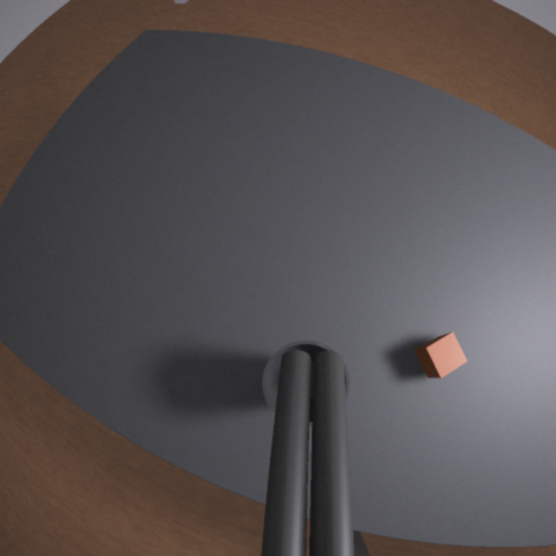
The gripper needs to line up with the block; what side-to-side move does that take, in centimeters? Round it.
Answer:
14 right
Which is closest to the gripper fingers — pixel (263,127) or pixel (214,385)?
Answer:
pixel (214,385)
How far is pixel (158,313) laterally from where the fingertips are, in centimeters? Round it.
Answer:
20 left
